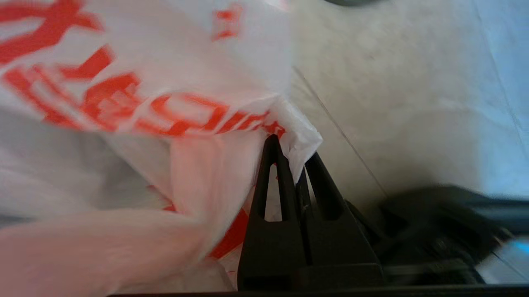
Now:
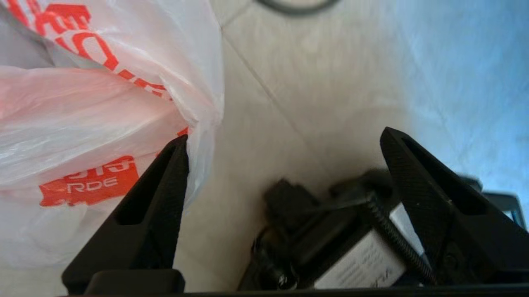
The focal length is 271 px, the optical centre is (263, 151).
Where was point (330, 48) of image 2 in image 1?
[391, 43]
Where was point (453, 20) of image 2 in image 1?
out of view
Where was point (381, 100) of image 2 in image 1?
[444, 102]
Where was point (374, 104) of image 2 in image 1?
[436, 108]
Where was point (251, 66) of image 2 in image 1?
[299, 68]
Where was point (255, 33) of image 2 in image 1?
[305, 30]
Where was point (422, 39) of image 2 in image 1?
[503, 27]
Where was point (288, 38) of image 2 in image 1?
[342, 34]
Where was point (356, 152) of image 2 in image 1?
[410, 161]
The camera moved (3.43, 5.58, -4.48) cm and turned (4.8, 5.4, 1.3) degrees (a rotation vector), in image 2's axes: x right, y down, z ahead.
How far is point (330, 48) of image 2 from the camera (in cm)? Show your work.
In image 1: (391, 43)
Lens distortion: small
Without the rotation = (391, 43) rotated by (-4.8, -5.4, -1.3) degrees = (356, 70)
Disparity in x = 356 - 330 = 26 px
Pixels from centre = 356 - 263 = 93 px
Depth = (focal length · move right - pixels from centre · move ahead) / disparity = (271 · 3.43 - 93 · (-4.48)) / 26 = (929.53 - (-416.64)) / 26 = 1346.17 / 26 = 51.8 cm
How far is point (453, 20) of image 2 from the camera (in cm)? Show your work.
In image 1: out of view, so can't triangulate
Estimated depth ≈ 61.5 cm
